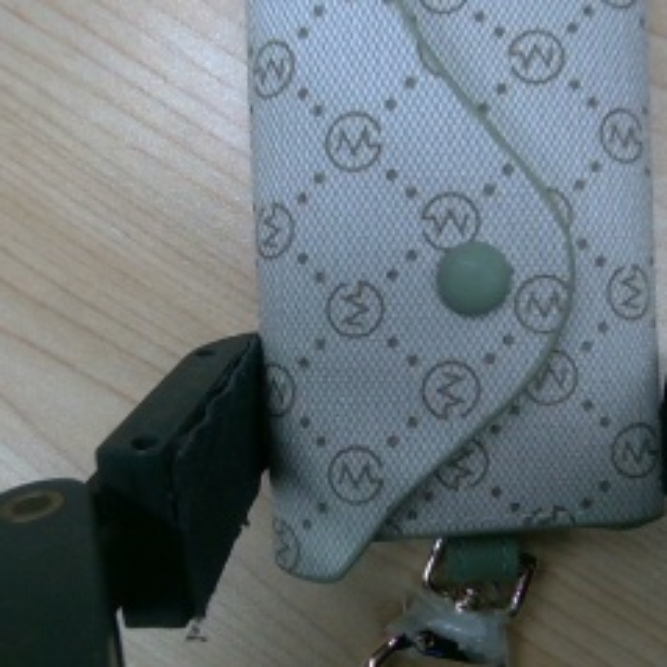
Centring the metal clip horizontally in the photo means moving it to the left.
Toward the grey snap, the metal clip must move in the image in this vertical direction: up.
